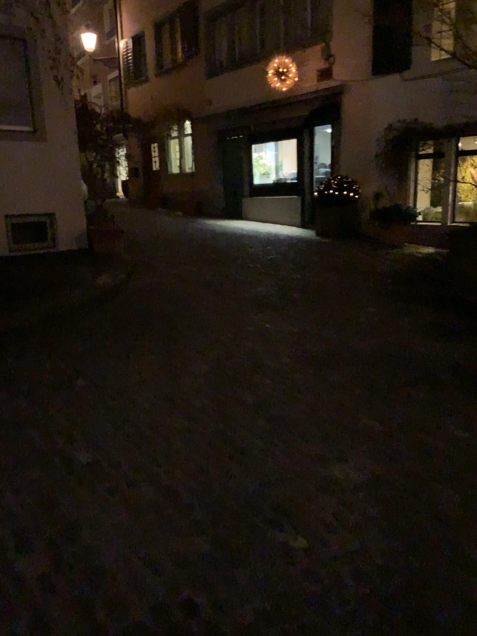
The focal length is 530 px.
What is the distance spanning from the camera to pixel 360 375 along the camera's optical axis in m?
3.63

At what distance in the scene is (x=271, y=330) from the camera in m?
4.62

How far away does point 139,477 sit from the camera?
7.90 ft

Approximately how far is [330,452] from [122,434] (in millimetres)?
1093

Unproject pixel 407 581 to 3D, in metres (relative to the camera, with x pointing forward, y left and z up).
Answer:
(1.78, -0.57, -0.91)

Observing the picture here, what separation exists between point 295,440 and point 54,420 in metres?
1.36

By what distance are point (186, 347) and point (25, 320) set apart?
5.62ft

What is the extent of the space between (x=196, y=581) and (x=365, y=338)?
2.99m

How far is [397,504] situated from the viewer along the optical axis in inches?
87.0

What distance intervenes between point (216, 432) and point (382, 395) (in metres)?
1.14

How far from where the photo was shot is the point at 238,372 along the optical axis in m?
3.67

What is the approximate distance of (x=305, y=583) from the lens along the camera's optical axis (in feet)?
5.81

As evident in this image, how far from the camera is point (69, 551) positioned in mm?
1928

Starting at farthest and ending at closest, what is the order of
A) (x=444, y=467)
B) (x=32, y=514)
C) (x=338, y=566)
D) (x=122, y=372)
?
(x=122, y=372), (x=444, y=467), (x=32, y=514), (x=338, y=566)

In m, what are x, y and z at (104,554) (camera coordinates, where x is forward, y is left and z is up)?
(1.91, 0.48, -0.88)

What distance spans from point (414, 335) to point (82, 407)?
2.83 metres

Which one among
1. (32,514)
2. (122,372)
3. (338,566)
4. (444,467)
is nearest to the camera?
(338,566)

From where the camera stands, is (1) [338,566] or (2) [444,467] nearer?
(1) [338,566]

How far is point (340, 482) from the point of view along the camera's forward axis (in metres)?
2.37

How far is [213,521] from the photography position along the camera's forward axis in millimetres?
2084

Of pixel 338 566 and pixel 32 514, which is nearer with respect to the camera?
pixel 338 566

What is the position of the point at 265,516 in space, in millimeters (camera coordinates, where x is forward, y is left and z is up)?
(2113, -114, -823)
